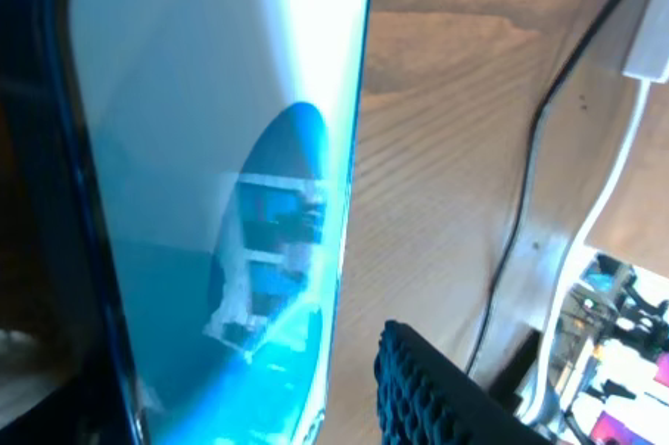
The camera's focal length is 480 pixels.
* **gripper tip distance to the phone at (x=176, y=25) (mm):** 65
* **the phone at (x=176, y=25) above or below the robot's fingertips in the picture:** above
